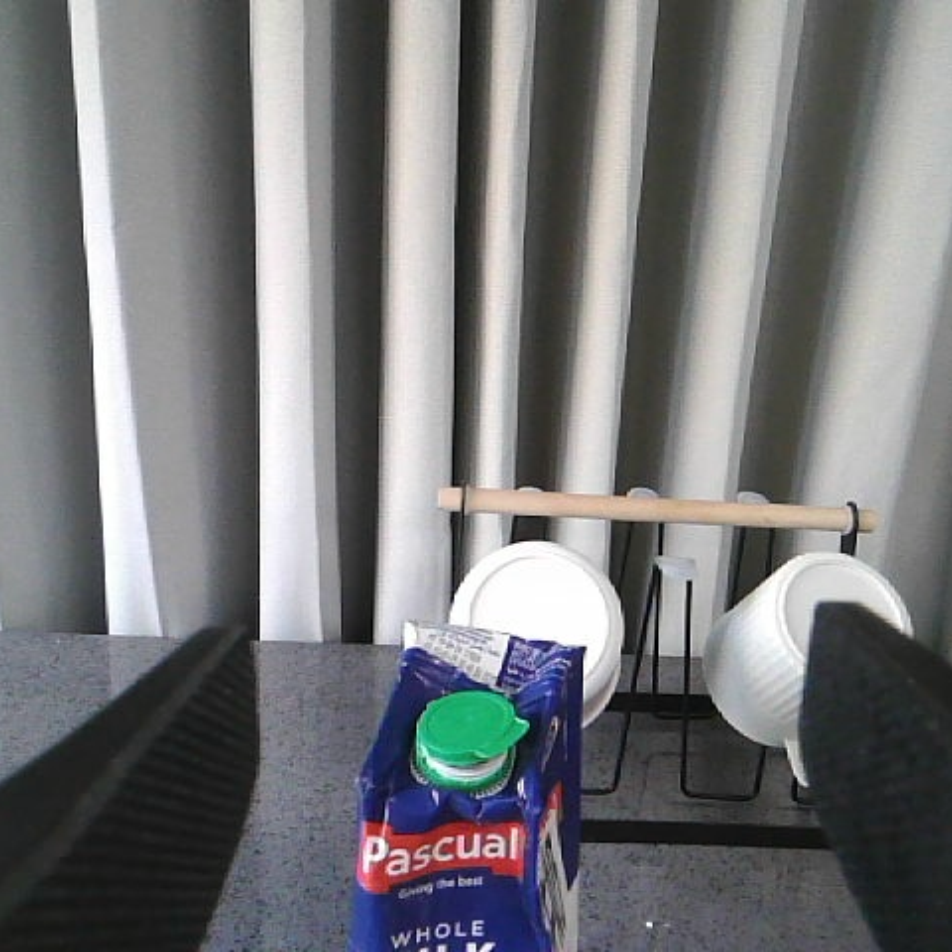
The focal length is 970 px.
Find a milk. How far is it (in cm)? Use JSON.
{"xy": [475, 814], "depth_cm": 28.3}
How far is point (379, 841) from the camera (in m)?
0.286
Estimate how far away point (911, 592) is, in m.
0.735
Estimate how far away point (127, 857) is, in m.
0.077
